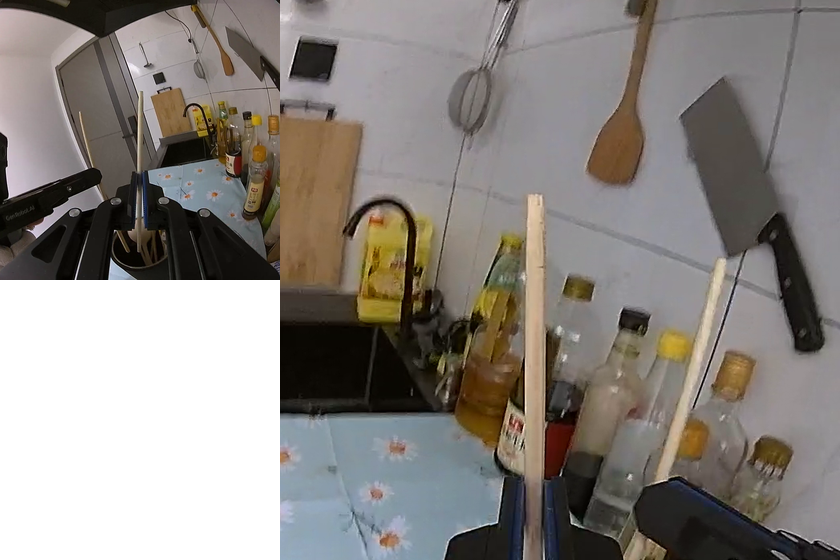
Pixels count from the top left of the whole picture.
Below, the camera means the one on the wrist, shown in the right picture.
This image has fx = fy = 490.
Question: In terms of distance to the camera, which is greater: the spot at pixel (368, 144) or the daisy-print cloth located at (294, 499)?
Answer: The spot at pixel (368, 144)

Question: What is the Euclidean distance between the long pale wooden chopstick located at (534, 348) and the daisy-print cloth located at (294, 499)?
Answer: ~46 centimetres

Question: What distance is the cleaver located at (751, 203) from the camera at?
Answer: ~45 centimetres

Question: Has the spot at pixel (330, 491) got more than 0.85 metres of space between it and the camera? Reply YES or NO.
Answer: NO

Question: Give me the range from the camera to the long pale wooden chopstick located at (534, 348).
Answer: ~12 centimetres

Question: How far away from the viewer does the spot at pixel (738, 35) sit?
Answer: ~48 centimetres

